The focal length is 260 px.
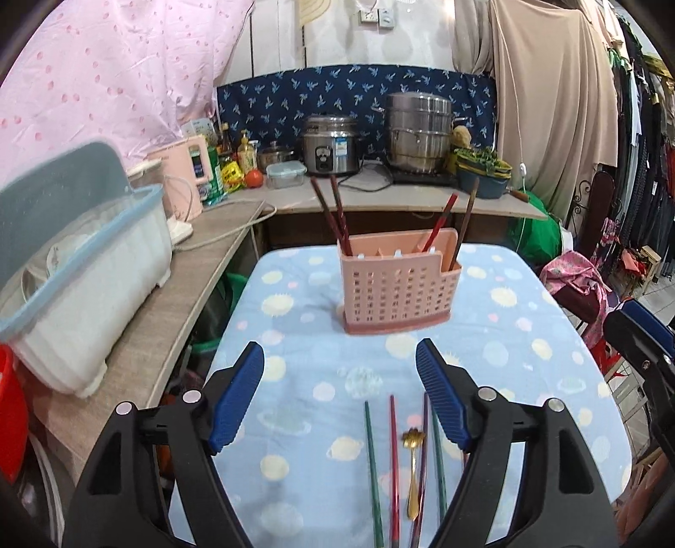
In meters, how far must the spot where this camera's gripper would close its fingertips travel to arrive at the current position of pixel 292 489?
0.236

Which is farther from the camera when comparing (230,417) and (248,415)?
(248,415)

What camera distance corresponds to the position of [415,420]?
0.286m

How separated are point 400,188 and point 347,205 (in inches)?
10.42

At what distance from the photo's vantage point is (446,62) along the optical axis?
979 millimetres

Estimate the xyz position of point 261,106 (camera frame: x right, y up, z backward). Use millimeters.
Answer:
(-387, 846, -1075)

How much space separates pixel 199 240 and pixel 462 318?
0.603 metres

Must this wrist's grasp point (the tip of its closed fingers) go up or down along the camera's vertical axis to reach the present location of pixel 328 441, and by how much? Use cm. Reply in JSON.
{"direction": "down", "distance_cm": 17.2}

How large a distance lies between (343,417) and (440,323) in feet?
0.753

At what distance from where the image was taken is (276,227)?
3.096 ft

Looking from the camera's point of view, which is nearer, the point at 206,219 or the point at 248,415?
the point at 248,415

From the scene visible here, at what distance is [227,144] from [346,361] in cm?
112.7

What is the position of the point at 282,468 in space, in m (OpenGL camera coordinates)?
(-0.067, -0.232, -0.239)

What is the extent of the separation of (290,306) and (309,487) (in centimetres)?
32.0

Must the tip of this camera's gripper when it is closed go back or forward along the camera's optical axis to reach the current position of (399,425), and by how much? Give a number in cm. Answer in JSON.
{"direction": "forward", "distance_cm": 15.1}

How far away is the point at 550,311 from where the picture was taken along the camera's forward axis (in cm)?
40.5

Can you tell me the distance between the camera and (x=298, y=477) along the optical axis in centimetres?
23.1

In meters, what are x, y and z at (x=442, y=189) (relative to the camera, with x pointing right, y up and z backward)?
(0.405, 0.326, -0.918)

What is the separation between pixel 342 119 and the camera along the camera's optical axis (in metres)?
0.910

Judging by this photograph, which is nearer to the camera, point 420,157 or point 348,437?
point 348,437

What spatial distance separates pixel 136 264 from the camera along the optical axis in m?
0.325

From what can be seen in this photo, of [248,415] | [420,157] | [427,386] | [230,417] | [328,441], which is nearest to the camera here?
[230,417]

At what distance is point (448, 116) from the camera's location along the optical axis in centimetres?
79.3

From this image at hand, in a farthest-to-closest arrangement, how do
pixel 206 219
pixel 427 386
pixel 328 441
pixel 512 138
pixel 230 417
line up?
pixel 512 138 → pixel 206 219 → pixel 328 441 → pixel 427 386 → pixel 230 417

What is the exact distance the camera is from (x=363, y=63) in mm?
1013

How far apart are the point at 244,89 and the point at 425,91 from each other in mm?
907

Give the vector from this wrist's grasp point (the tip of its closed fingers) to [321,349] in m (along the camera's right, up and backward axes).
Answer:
(-0.026, -0.084, -0.261)
